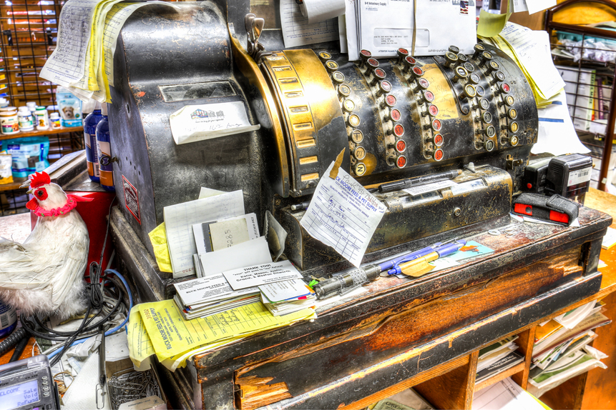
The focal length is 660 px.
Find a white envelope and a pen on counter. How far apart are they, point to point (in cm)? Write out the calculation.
White envelope: pixel (431, 19), depth ≈ 120.7 cm
Pen on counter: pixel (417, 181), depth ≈ 113.5 cm
Difference across the image ≈ 29.7 cm
Depth difference = 120.7 − 113.5 = 7.2 cm
Straight-line distance = √(difference across the image² + depth difference²) = √(29.7² + 7.2²) = 30.6 cm
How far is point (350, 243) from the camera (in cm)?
100.1
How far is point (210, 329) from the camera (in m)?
0.901
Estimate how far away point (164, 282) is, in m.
0.987
